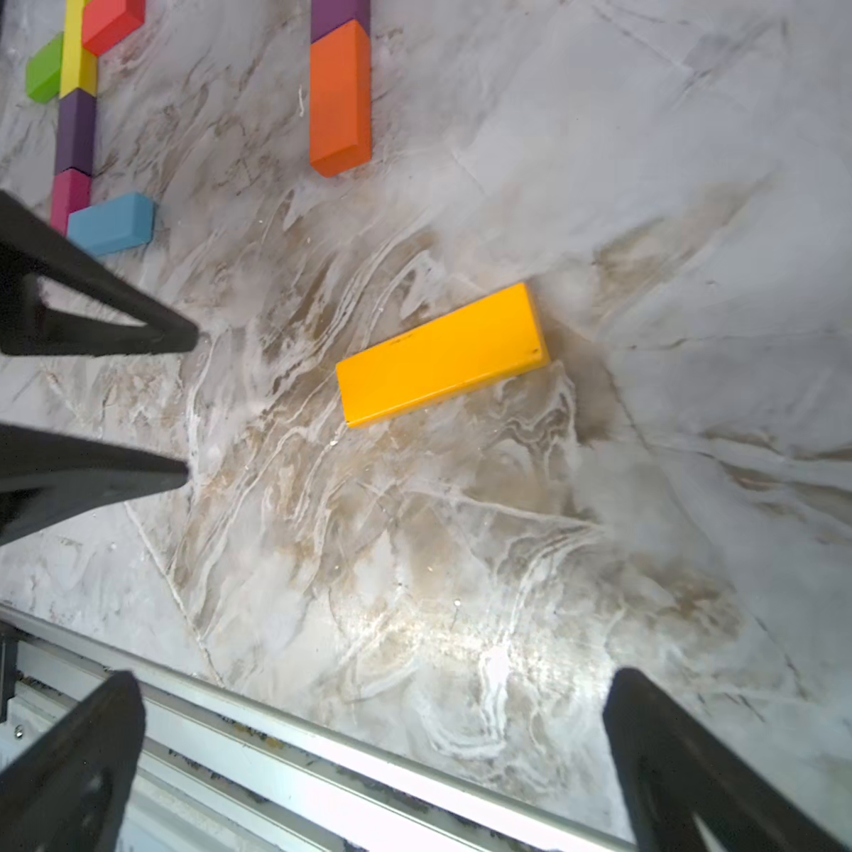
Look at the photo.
Operator: Is the pale blue block at (110,222) right of the gripper or left of it?
Robot: left
Operator: What is the current distance between the fingertips and the pink block at (68,199)? No need to be exact.
Robot: 16 inches
Operator: Up or down relative to the camera picture to get the arm pointing at the pale blue block at (110,222)?
Robot: up
Operator: Is the pale blue block at (110,222) still farther away than 20 inches along the line the tool tip is pointing? (yes/no)
Robot: no
